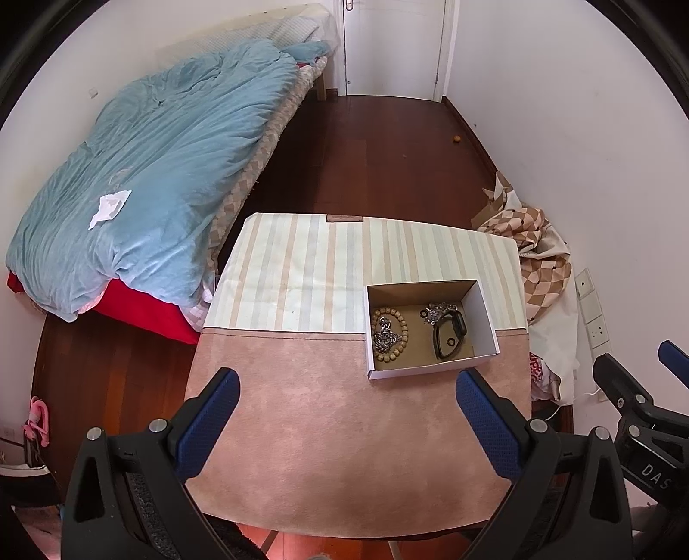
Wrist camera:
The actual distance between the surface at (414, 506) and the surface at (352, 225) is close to five hundred eight millimetres.
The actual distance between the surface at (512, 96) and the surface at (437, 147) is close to six hundred thirty-eight millimetres.
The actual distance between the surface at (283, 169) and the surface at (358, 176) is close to four hundred twenty-one millimetres.
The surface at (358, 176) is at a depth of one thousand two hundred eighty-one millimetres.
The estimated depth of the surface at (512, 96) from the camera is eight hundred seventy-one millimetres.
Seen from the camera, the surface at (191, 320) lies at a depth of five hundred forty-two millimetres.
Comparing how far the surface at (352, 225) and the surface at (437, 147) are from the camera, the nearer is the surface at (352, 225).
